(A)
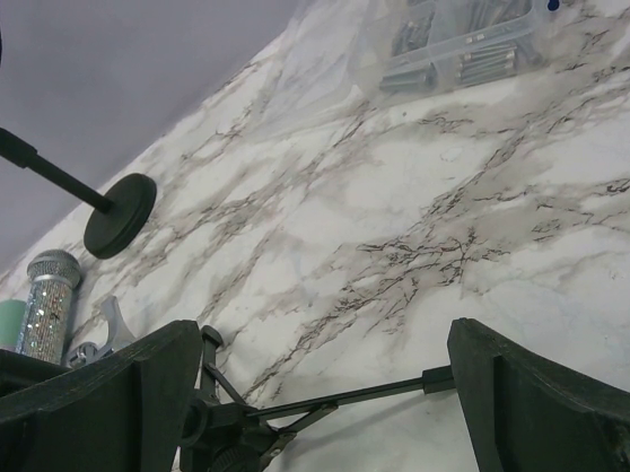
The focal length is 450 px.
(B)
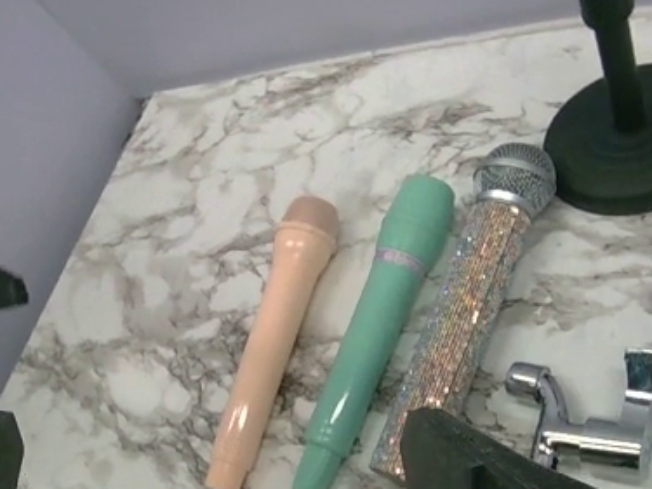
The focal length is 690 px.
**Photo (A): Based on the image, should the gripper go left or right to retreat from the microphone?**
right

